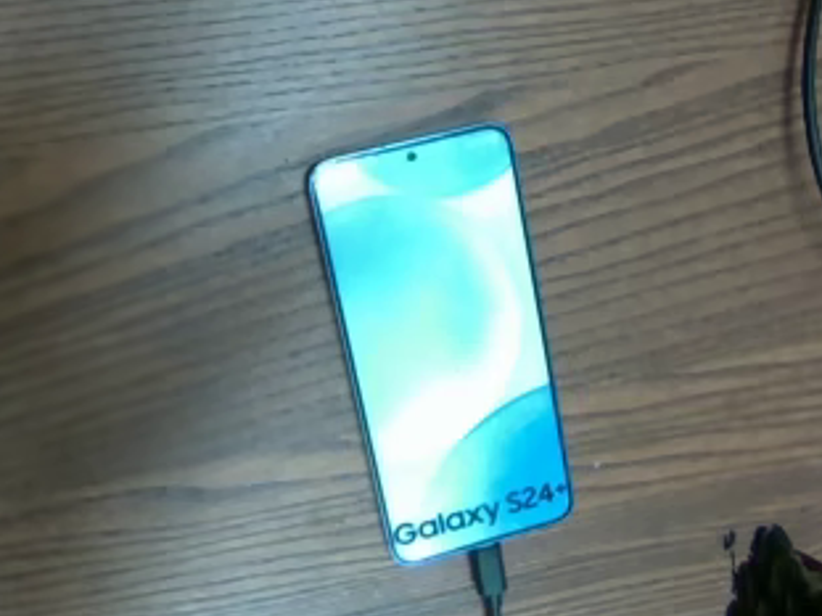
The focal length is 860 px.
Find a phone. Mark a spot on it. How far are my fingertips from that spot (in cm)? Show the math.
Where the fingertips would meet: at (329, 586), depth ~ 9.5 cm
Phone: at (416, 199), depth ~ 30.6 cm
Ahead = object depth - fingertip depth = 30.6 - 9.5 = 21.1 cm
Right of the fingertips ~ 2.9 cm
Down from the fingertips ~ -6.3 cm
Straight-line distance = sqrt(ahead**2 + right**2 + down**2) = sqrt(21.1**2 + 2.9**2 + (-6.3)**2) = 22.2 cm
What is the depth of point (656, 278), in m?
0.337
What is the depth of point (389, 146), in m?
0.304
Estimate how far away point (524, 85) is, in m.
0.315
